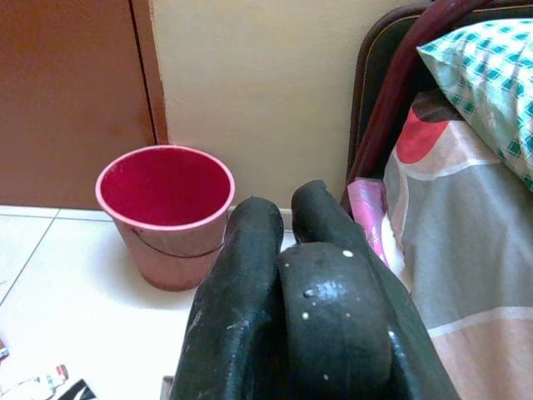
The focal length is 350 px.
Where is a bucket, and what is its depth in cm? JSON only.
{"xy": [165, 195], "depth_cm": 89.3}
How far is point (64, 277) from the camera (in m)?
0.87
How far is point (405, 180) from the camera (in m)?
0.57
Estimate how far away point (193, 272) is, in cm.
81.9
